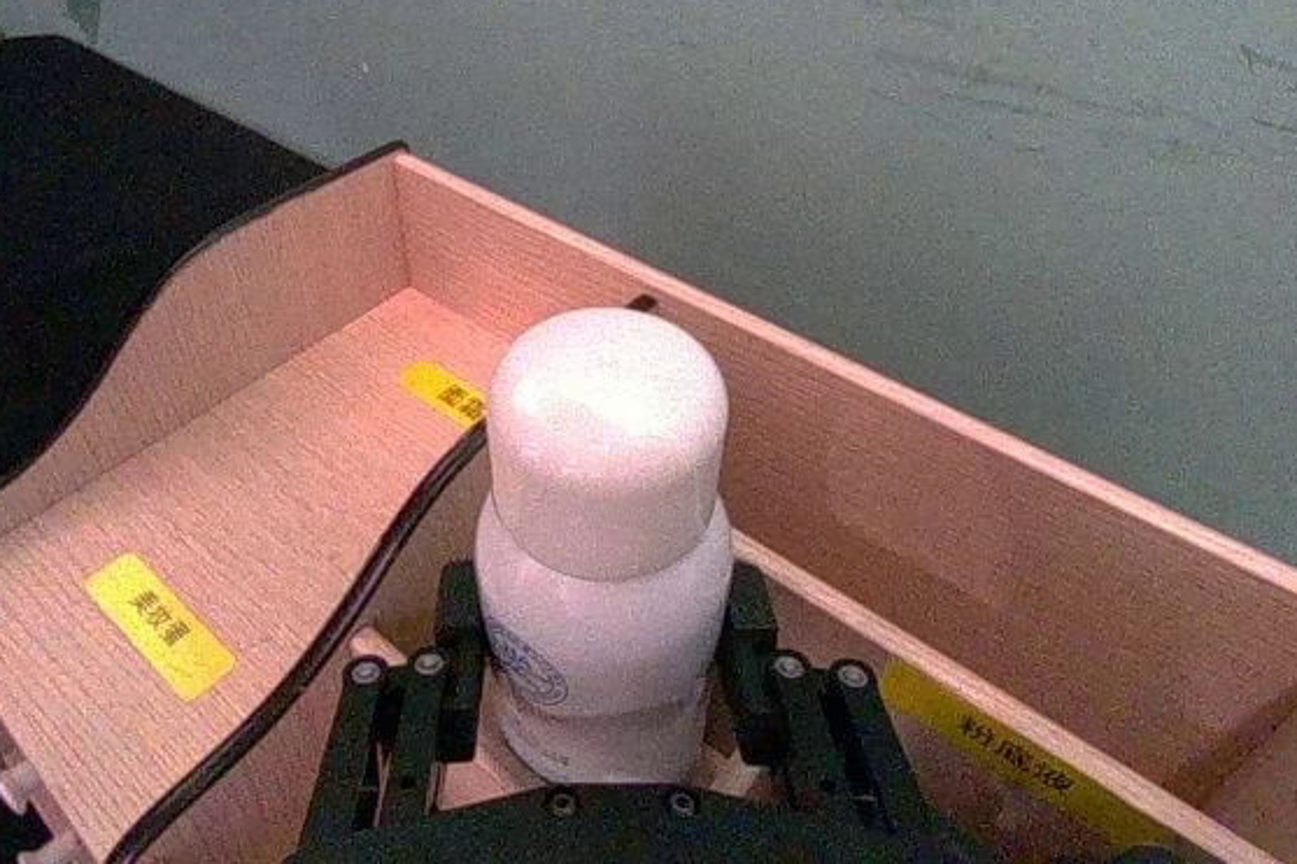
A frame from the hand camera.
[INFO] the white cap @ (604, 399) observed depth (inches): 4.9
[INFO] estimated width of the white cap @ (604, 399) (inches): 1.3
